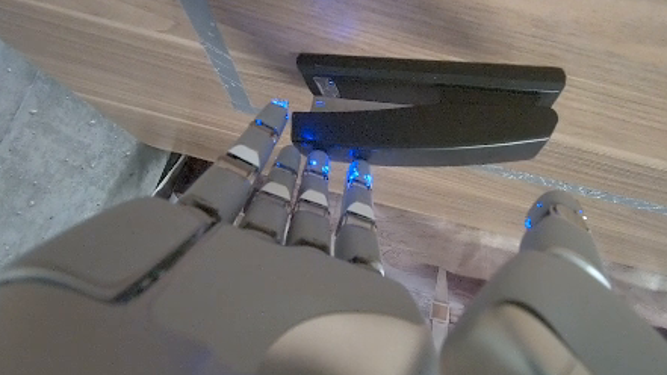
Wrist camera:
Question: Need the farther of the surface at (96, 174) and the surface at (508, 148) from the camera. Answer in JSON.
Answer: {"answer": "surface at (96, 174)"}

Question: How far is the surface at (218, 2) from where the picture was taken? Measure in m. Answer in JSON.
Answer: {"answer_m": 0.188}

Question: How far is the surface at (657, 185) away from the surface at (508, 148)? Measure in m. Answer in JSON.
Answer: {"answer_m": 0.196}

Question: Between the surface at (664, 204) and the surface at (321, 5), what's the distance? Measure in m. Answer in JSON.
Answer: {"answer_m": 0.350}

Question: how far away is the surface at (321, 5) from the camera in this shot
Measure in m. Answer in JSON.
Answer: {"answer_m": 0.170}

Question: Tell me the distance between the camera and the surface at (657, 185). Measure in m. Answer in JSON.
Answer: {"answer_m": 0.265}

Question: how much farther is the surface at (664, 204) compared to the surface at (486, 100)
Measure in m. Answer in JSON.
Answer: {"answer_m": 0.121}

